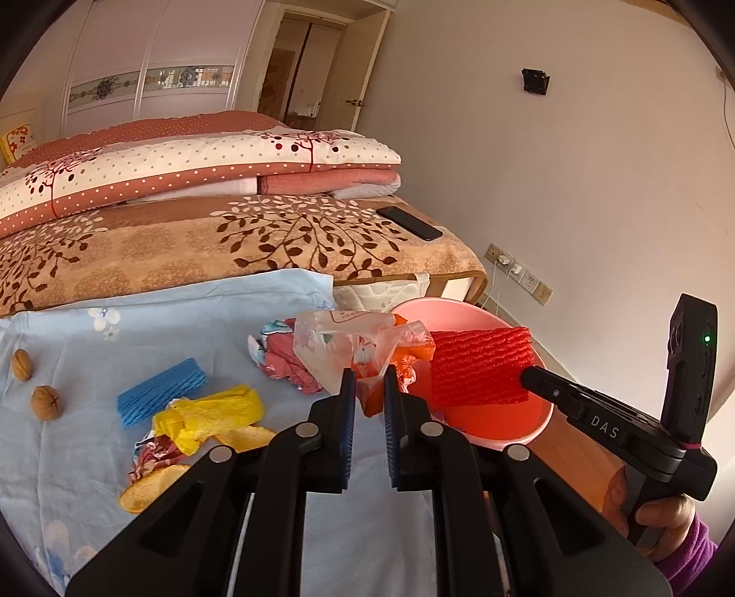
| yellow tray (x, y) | yellow tray not found |
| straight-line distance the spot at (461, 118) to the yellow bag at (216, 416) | 1.822 metres |
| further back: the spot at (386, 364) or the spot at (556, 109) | the spot at (556, 109) |
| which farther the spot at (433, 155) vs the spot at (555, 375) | the spot at (433, 155) |
